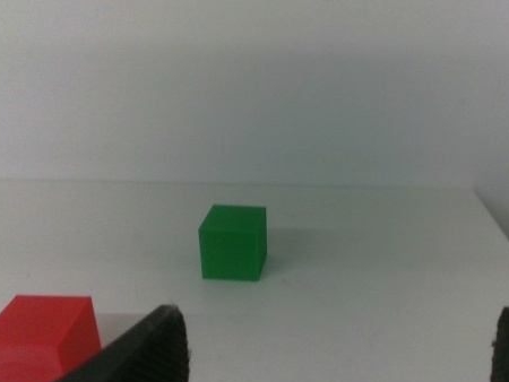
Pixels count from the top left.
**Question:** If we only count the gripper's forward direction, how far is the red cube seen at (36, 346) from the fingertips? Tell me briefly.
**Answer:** Approx. 16.4 cm.

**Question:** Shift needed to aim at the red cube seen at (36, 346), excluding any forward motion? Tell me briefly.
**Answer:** 17.8 cm to the left and 12.1 cm down.

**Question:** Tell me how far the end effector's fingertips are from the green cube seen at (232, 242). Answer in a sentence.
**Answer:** It measures 34.7 cm.

